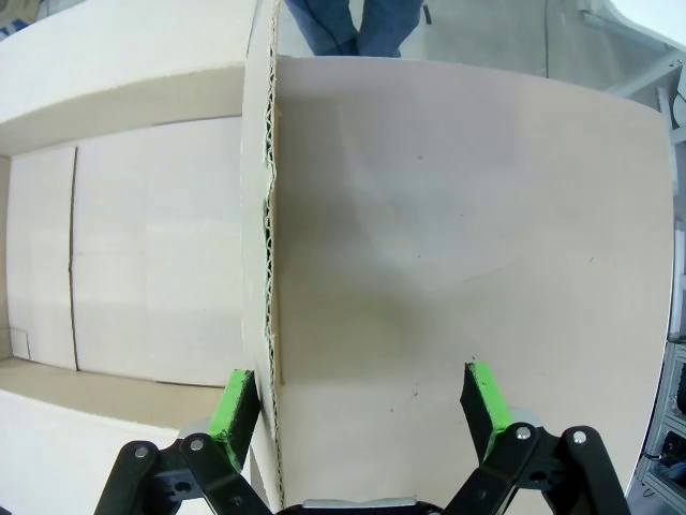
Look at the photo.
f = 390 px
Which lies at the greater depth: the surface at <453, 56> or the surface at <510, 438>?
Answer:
The surface at <453, 56>.
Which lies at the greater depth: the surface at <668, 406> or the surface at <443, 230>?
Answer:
The surface at <668, 406>.
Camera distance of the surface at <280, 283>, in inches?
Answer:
12.9 inches.
